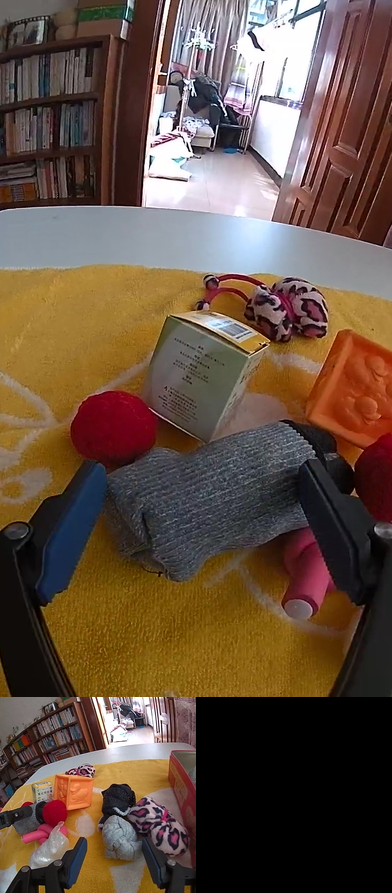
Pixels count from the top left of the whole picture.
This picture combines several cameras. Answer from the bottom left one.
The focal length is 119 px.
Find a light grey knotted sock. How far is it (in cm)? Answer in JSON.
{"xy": [119, 839], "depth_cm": 11.9}
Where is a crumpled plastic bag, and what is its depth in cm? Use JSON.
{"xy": [49, 849], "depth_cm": 11.9}
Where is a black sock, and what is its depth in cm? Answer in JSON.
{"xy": [118, 799], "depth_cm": 15.7}
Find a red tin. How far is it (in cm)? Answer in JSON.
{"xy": [184, 797], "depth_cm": 14.4}
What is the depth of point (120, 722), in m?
3.124
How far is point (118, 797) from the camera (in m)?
0.157
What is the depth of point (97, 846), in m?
0.157
